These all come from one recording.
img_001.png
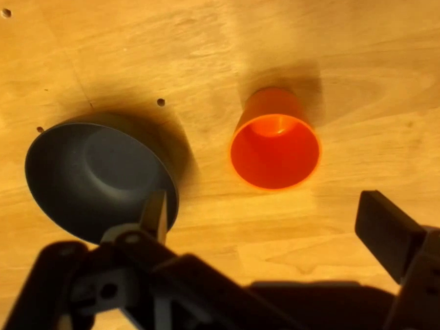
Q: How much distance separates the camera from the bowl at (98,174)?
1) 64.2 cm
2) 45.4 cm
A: 2
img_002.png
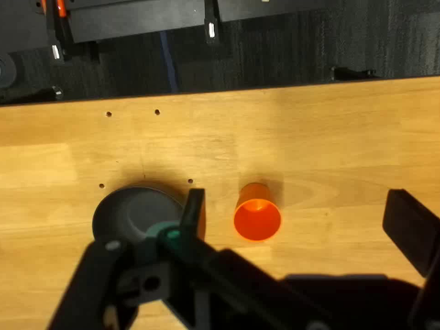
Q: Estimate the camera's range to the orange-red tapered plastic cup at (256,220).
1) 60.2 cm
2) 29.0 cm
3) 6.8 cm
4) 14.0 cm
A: 1
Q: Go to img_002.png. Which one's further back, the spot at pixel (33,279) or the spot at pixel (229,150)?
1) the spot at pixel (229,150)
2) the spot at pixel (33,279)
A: 2
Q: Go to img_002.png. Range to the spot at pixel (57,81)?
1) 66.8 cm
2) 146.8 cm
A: 2
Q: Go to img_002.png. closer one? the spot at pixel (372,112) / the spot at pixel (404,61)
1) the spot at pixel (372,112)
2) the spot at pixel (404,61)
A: 1
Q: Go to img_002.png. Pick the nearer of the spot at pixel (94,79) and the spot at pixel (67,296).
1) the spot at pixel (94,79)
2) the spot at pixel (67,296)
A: 2
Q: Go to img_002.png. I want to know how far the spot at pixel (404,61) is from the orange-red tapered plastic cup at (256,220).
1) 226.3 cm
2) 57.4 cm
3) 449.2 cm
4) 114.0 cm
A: 4
